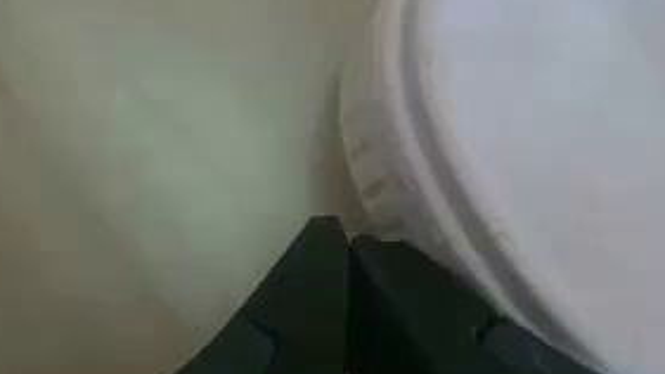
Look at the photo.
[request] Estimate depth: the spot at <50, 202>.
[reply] 11 centimeters
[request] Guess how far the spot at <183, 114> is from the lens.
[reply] 12 centimeters
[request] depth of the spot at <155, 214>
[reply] 11 centimeters
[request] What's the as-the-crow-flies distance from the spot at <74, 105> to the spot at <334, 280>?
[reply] 5 centimeters
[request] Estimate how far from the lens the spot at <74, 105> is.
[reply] 11 centimeters
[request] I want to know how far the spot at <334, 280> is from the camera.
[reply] 8 centimeters
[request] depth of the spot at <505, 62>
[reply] 10 centimeters
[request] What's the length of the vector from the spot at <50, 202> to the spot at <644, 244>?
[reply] 8 centimeters
